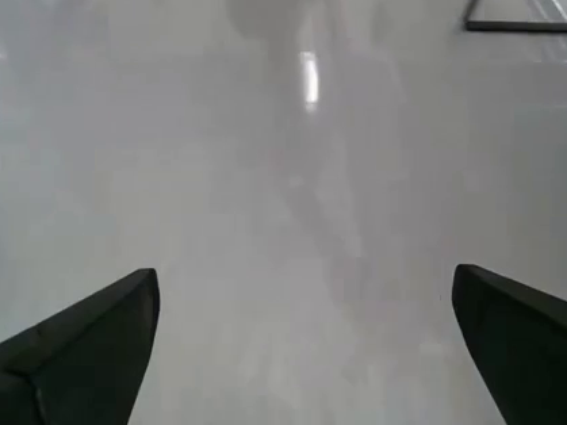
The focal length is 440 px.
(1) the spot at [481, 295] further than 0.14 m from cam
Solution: no
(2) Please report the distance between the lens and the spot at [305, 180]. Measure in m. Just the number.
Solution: 0.263
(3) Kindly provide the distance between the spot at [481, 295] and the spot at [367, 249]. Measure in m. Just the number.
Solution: 0.145
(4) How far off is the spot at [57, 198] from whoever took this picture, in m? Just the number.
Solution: 0.246
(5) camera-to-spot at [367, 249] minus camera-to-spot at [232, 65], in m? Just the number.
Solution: -0.078
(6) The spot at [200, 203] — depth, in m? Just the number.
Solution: 0.250
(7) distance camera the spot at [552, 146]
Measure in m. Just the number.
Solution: 0.289
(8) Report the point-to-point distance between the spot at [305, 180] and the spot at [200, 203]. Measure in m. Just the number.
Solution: 0.064
